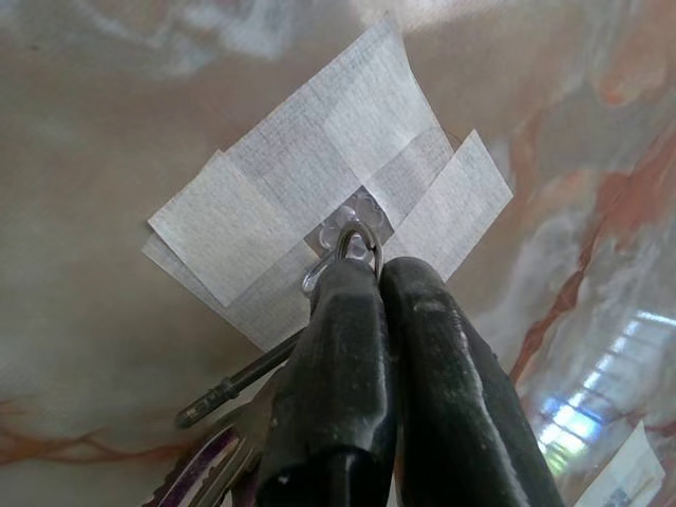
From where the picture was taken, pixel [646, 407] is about 26.8 cm away.
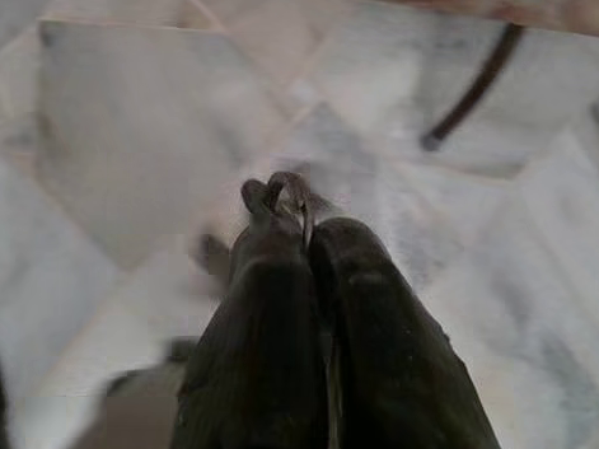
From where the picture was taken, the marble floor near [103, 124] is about 63.0 cm away.
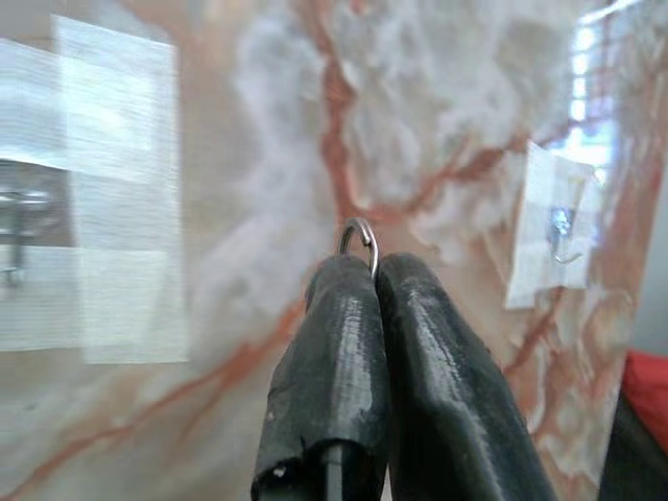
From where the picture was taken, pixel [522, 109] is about 24.2 cm away.
